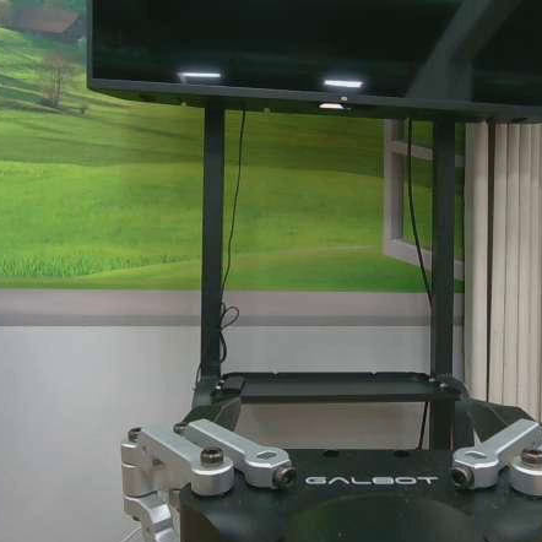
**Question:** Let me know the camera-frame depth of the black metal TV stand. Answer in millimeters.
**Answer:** Roughly 976 mm

